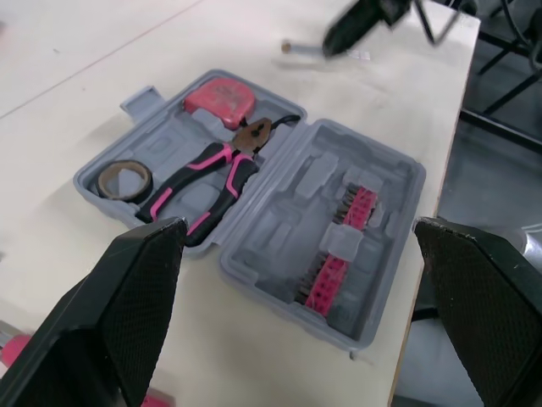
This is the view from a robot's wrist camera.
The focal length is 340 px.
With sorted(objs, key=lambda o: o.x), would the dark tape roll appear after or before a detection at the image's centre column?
before
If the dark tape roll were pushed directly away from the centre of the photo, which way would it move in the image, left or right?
left
